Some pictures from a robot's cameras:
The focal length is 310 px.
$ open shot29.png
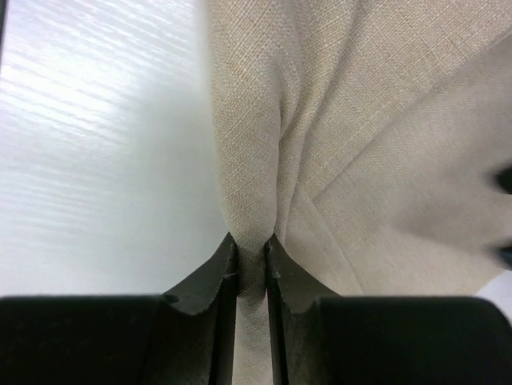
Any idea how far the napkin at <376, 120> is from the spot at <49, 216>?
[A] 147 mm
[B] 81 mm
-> [A] 147 mm
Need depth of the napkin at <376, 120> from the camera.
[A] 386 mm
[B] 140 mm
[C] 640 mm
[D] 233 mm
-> [B] 140 mm
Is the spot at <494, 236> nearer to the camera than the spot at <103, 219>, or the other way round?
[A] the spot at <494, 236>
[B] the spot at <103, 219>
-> [B] the spot at <103, 219>
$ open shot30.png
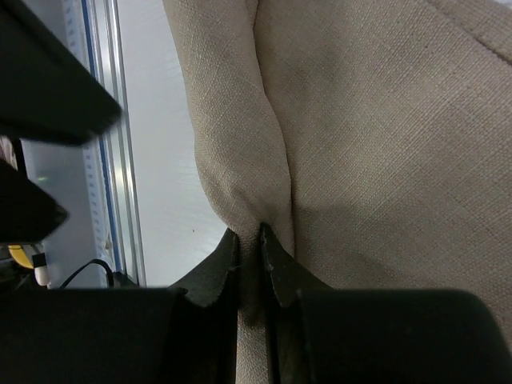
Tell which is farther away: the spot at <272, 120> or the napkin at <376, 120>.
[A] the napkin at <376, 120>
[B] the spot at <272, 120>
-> [B] the spot at <272, 120>
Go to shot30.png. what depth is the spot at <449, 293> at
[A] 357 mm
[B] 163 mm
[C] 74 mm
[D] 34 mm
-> [D] 34 mm
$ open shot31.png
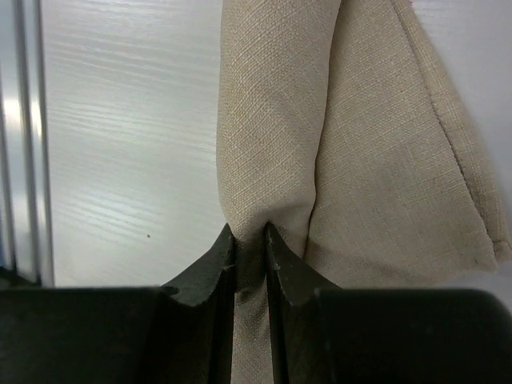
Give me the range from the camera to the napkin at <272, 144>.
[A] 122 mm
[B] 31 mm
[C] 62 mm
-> [A] 122 mm
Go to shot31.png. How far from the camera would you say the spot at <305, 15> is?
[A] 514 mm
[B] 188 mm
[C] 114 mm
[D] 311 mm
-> [C] 114 mm
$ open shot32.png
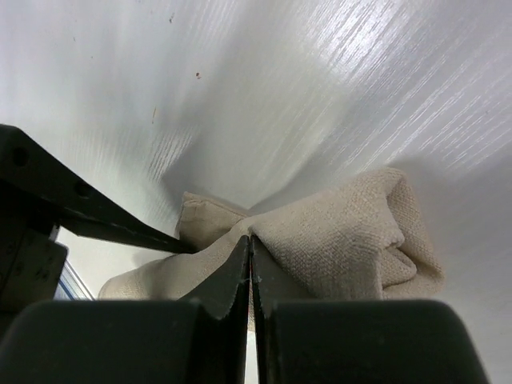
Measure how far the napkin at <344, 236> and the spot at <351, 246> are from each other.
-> 4 mm
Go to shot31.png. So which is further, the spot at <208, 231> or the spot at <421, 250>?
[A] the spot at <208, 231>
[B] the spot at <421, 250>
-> [A] the spot at <208, 231>
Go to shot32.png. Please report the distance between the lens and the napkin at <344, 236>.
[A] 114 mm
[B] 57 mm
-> [A] 114 mm
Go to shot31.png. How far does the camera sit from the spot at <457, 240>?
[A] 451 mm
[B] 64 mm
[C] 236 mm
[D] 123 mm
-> [D] 123 mm
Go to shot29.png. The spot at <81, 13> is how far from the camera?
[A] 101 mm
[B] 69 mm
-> [A] 101 mm
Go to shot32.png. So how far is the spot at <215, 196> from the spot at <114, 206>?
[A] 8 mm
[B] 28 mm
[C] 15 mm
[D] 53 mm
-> [D] 53 mm
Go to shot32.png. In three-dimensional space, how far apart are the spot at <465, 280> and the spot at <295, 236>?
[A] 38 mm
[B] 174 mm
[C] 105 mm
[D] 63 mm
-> [D] 63 mm
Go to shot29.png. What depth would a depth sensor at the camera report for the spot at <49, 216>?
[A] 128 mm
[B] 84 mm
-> [A] 128 mm
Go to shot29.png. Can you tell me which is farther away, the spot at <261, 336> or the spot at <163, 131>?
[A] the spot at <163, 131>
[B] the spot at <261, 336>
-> [B] the spot at <261, 336>
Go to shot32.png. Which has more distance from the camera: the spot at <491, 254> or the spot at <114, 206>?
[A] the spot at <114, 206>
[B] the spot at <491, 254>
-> [A] the spot at <114, 206>
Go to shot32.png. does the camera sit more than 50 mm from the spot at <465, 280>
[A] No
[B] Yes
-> [B] Yes
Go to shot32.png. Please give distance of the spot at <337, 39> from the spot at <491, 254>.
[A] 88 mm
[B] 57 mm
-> [A] 88 mm
